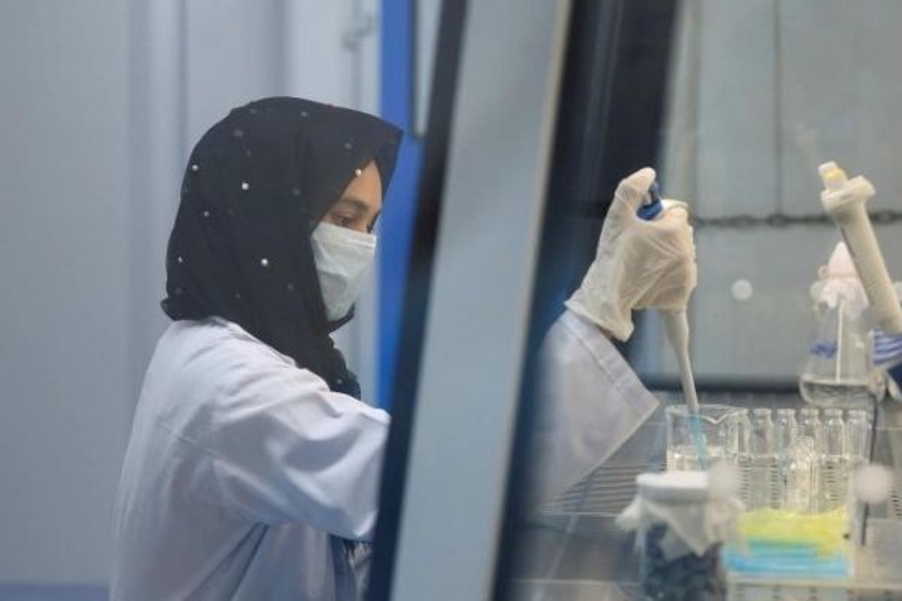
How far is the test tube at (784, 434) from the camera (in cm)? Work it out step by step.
Edge pixels: (783, 408), (783, 459)
Real span ≈ 4.3 cm
Apparent span = 459 − 408 = 51 px
Focal length ≈ 3910 px
Depth = focal length × real span / apparent span = 3910 × 4.3 / 51 = 329.7 cm
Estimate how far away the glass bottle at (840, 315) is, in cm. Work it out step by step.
Edge pixels: (836, 242), (835, 408)
Real span ≈ 14.3 cm
Apparent span = √((836 − 835)² + (408 − 242)²) = 166 px
Depth = focal length × real span / apparent span = 3910 × 14.3 / 166 = 336.8 cm
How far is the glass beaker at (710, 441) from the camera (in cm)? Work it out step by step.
Edge pixels: (664, 419), (747, 419)
Real span ≈ 6.8 cm
Apparent span = 747 − 664 = 83 px
Depth = focal length × real span / apparent span = 3910 × 6.8 / 83 = 320.3 cm
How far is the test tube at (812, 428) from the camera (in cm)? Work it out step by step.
Edge pixels: (817, 408), (814, 450)
Real span ≈ 3.5 cm
Apparent span = √((817 − 814)² + (450 − 408)²) = 42 px
Depth = focal length × real span / apparent span = 3910 × 3.5 / 42 = 325.8 cm
